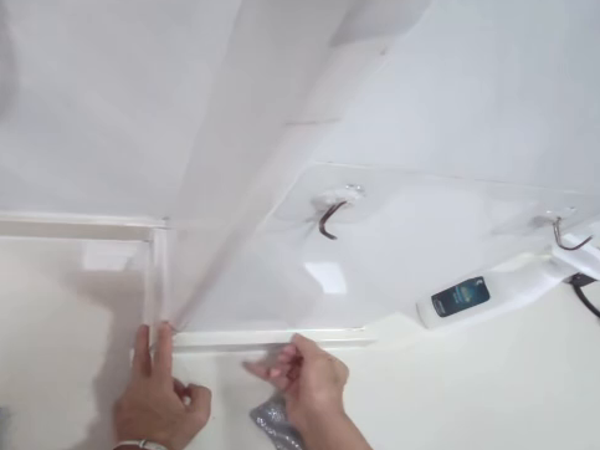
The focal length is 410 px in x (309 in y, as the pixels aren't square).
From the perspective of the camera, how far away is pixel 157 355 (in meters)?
0.415

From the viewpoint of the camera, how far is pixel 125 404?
386mm

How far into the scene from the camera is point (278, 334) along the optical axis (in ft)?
1.603

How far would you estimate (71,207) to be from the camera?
467mm

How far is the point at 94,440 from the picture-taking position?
38.6cm

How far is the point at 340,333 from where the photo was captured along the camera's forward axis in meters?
0.530

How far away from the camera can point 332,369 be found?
0.443 metres

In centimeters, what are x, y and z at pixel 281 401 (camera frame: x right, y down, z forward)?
(-2.4, 26.5, 47.5)

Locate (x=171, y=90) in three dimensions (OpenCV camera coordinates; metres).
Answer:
(-0.116, -0.159, 0.346)

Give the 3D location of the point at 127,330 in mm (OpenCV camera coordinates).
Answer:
(-205, 165, 465)

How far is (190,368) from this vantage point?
476 millimetres

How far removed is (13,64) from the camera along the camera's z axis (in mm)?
281
